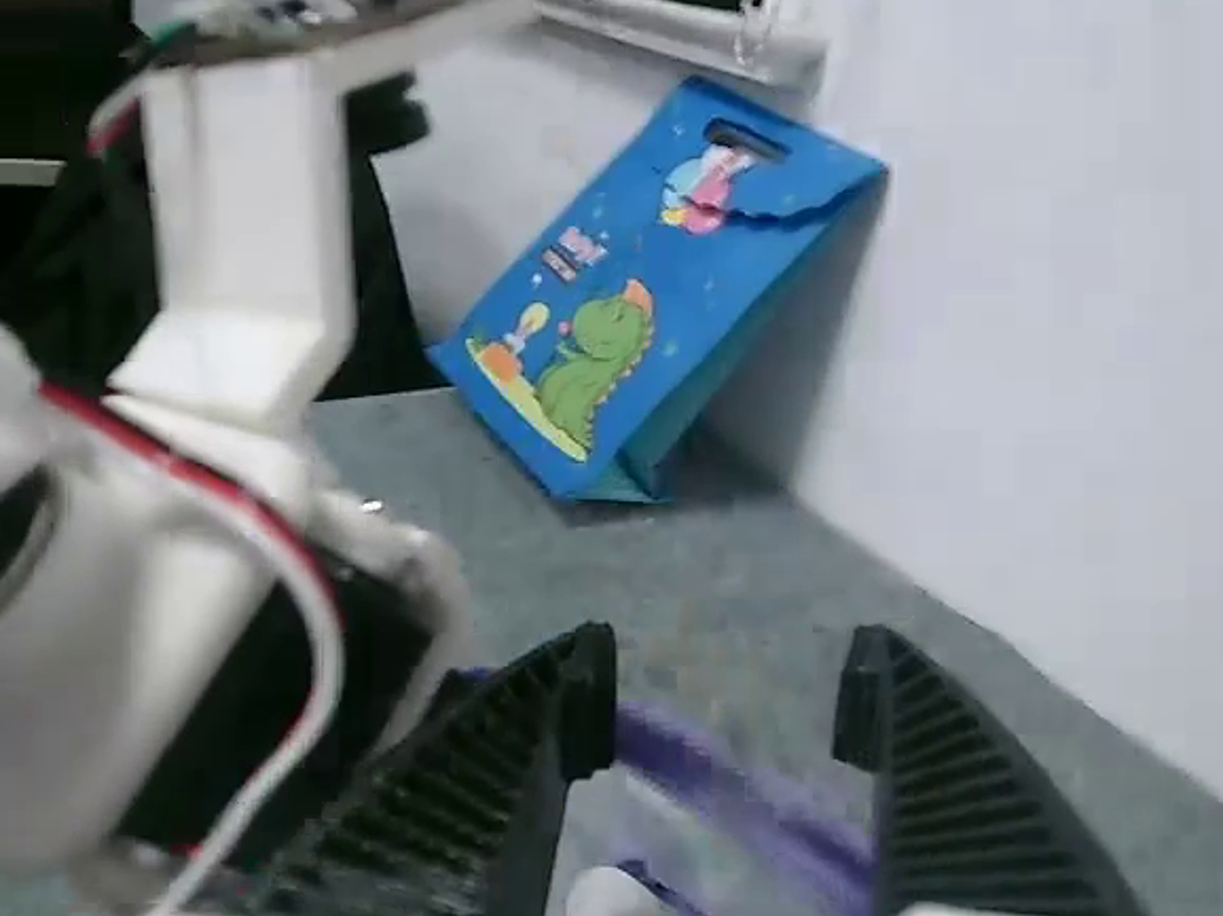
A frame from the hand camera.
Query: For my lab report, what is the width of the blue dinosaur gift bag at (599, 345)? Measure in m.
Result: around 0.268 m
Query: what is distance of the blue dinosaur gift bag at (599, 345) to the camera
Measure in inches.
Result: around 23.0 in
